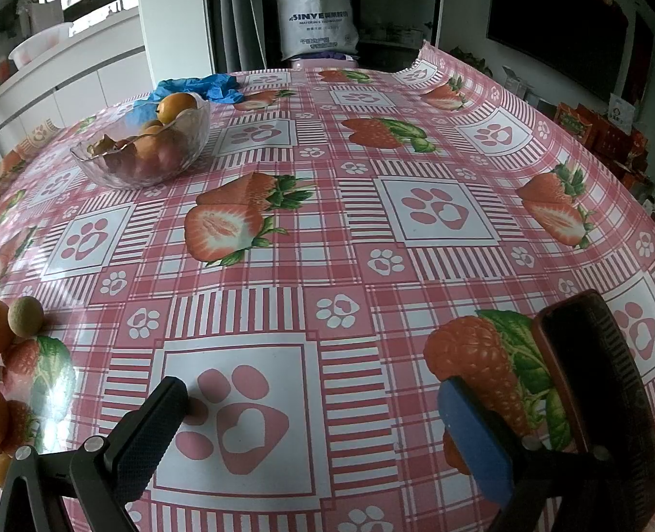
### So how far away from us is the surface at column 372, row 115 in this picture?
0.304 m

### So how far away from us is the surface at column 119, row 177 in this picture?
0.186 m

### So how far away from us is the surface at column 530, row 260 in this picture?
0.167 m

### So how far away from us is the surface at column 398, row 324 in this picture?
0.133 m

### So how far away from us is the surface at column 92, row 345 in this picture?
0.115 m

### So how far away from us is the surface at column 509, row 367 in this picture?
0.118 m

